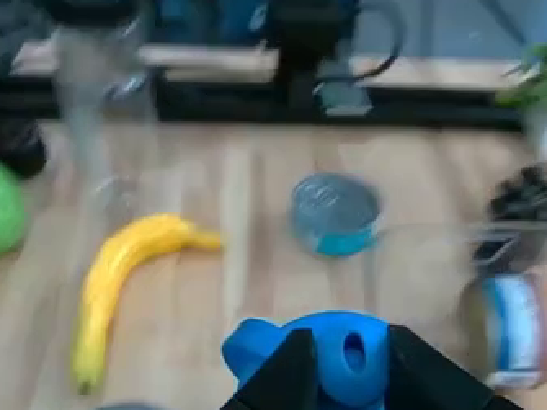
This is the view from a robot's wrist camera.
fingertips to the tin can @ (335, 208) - 39.6cm.
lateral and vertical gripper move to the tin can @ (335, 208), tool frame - Right by 1.3cm, down by 6.8cm.
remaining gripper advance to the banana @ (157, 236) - 34.2cm.
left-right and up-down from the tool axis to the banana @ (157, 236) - Left by 14.2cm, down by 8.0cm.
